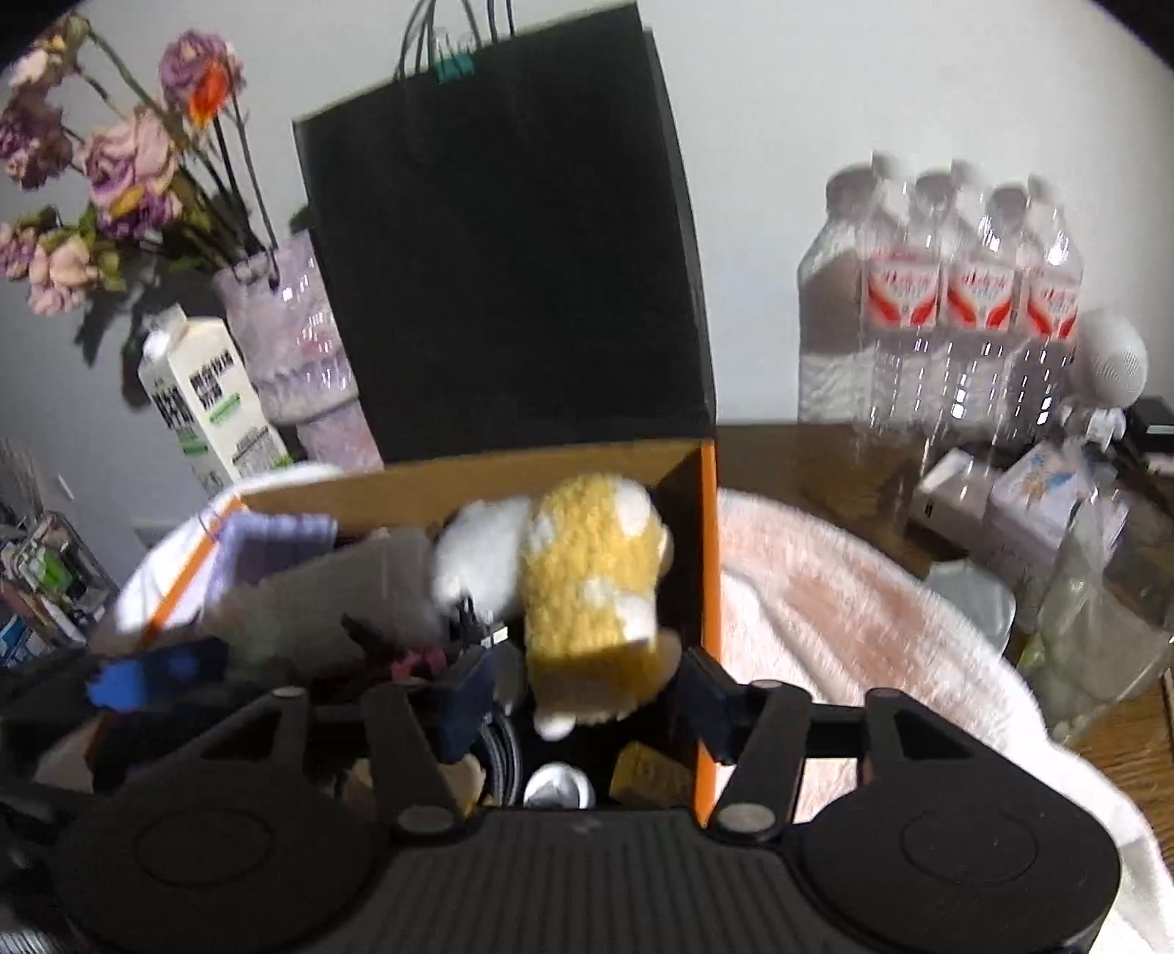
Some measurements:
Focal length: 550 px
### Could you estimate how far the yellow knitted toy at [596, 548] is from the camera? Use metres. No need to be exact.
around 0.20m

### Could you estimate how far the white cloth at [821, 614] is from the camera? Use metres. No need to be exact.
around 0.24m

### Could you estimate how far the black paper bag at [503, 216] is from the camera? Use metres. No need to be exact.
around 0.28m

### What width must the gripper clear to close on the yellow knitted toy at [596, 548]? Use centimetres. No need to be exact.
around 5cm

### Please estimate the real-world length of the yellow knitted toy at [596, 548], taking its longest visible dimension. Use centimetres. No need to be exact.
around 9cm

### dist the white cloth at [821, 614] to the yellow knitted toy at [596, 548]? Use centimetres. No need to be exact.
around 12cm

